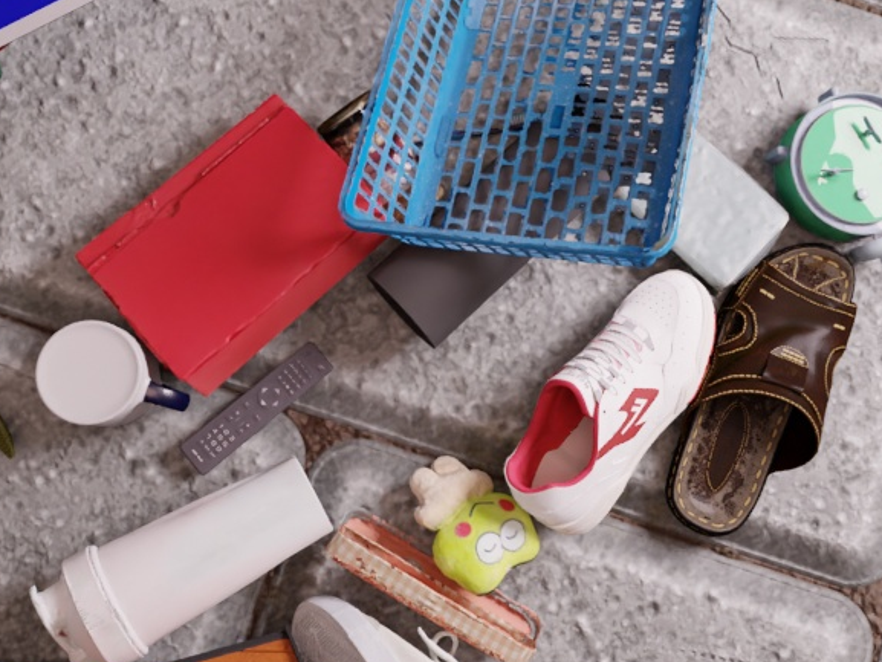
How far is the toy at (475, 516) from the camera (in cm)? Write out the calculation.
Edge pixels: (418, 467), (504, 578)
Physical span across the line of sight ≈ 11.3 cm
Apparent span = sqrt((504 - 418)^2 + (578 - 467)^2) = 140 px
Focal length ≈ 1400 px
Distance from the camera = focal length * physical span / apparent span = 1400 * 11.3 / 140 = 113.0 cm
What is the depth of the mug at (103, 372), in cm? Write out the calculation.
Edge pixels: (39, 396), (190, 396)
Physical span across the line of sight ≈ 11.8 cm
Apparent span = 190 - 39 = 151 px
Distance from the camera = focal length * physical span / apparent span = 1400 * 11.8 / 151 = 109.4 cm
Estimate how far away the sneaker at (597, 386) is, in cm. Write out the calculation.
Edge pixels: (701, 283), (529, 514)
Physical span across the line of sight ≈ 23.1 cm
Apparent span = sqrt((701 - 529)^2 + (514 - 283)^2) = 288 px
Distance from the camera = focal length * physical span / apparent span = 1400 * 23.1 / 288 = 112.3 cm
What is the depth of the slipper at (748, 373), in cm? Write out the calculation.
Edge pixels: (813, 244), (719, 536)
Physical span across the line of sight ≈ 25.4 cm
Apparent span = sqrt((813 - 719)^2 + (536 - 244)^2) = 307 px
Distance from the camera = focal length * physical span / apparent span = 1400 * 25.4 / 307 = 115.8 cm
